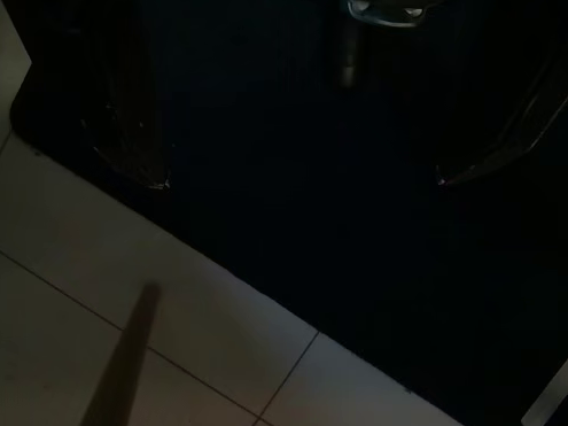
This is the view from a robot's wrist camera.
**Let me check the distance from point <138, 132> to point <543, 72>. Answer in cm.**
7.0 centimeters

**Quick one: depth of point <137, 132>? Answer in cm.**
8.6 centimeters

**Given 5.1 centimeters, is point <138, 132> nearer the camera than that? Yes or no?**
no

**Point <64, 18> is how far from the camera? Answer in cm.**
6.2 centimeters

